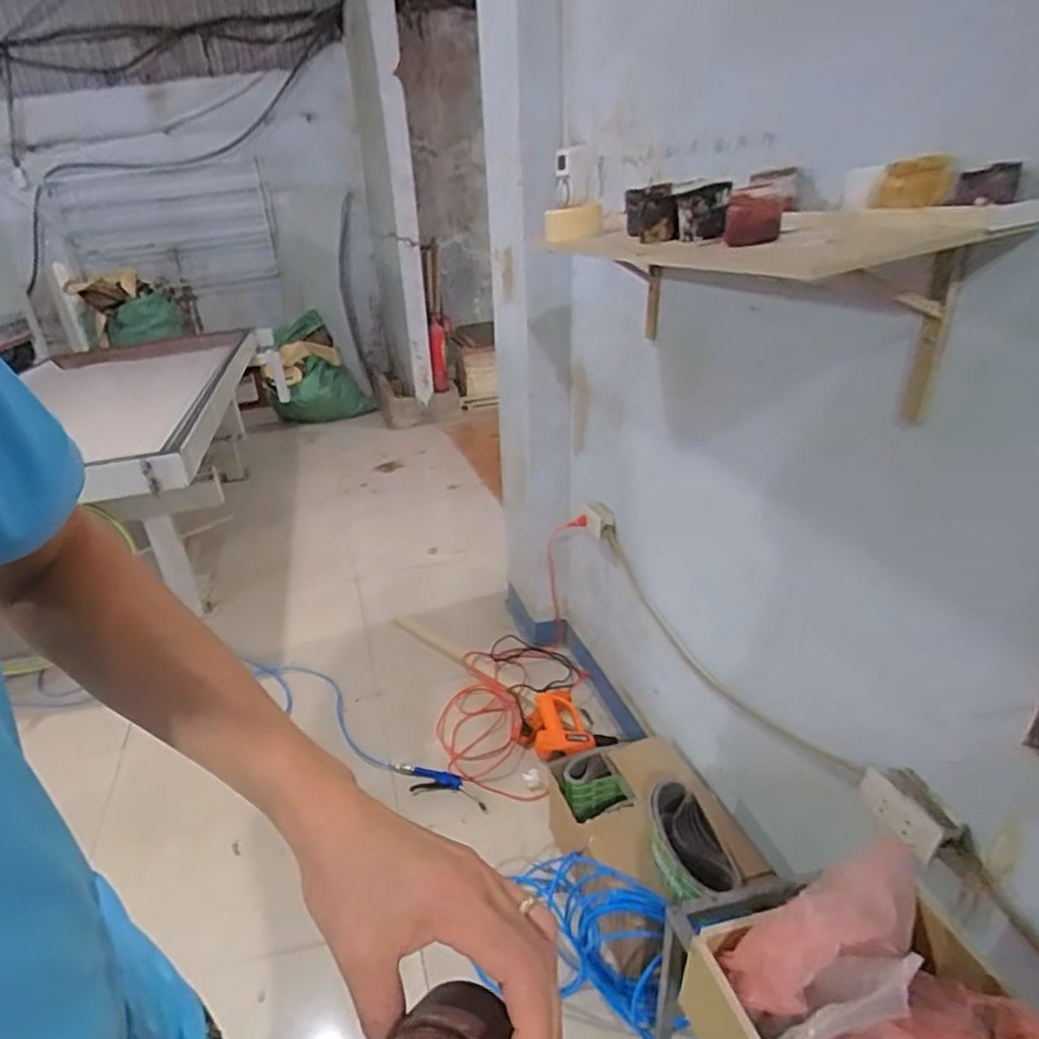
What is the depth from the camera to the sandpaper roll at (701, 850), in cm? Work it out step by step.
Edge pixels: (660, 783), (725, 894)
Physical span parallel to the image plane ≈ 24.5 cm
Span in pixels = √((725 - 660)² + (894 - 783)²) = 129 px
Focal length ≈ 650 px
Depth = focal length · physical span / span in pixels = 650 · 24.5 / 129 = 123.4 cm
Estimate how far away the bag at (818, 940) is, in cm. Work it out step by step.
Edge pixels: (735, 994), (915, 882)
Physical span parallel to the image plane ≈ 21.3 cm
Span in pixels = √((915 - 735)² + (994 - 882)²) = 212 px
Depth = focal length · physical span / span in pixels = 650 · 21.3 / 212 = 65.3 cm
